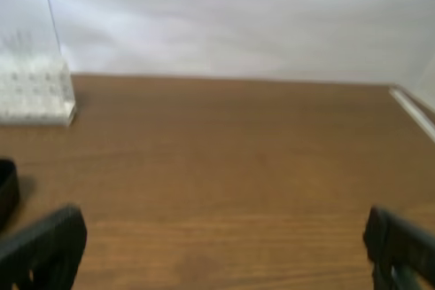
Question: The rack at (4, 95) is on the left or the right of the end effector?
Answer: Left

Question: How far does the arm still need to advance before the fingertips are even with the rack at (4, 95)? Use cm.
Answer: ~30.5 cm

